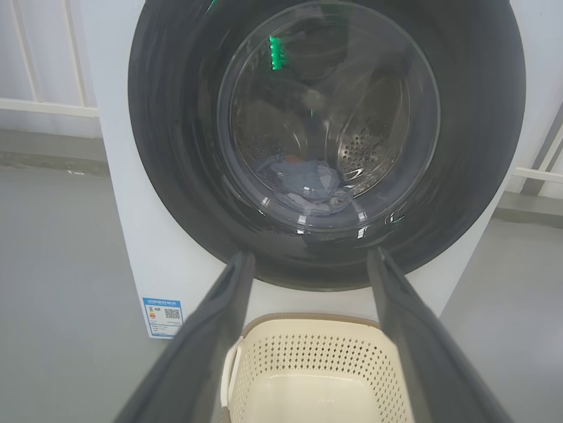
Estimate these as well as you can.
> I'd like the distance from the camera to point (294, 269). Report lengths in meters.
It's roughly 0.457 meters from the lens.
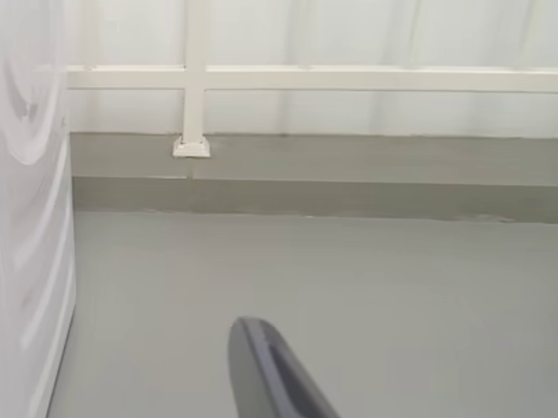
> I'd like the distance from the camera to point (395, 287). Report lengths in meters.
It's roughly 1.202 meters from the lens.
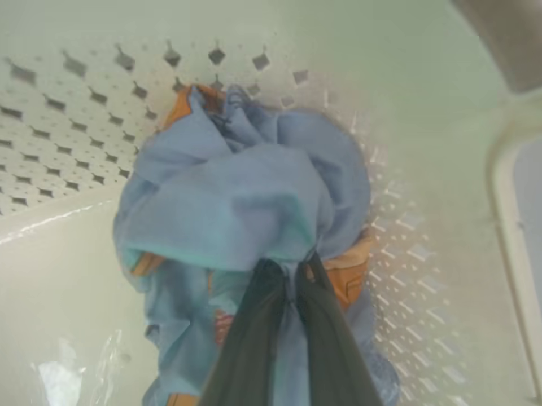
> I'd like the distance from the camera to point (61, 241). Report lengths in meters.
It's roughly 0.176 meters from the lens.
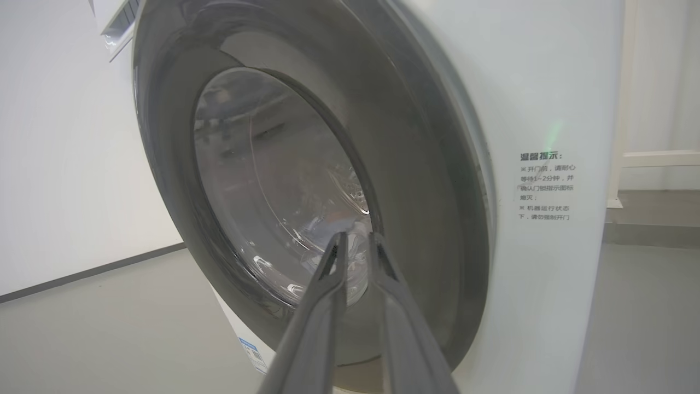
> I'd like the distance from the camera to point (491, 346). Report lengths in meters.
It's roughly 0.265 meters from the lens.
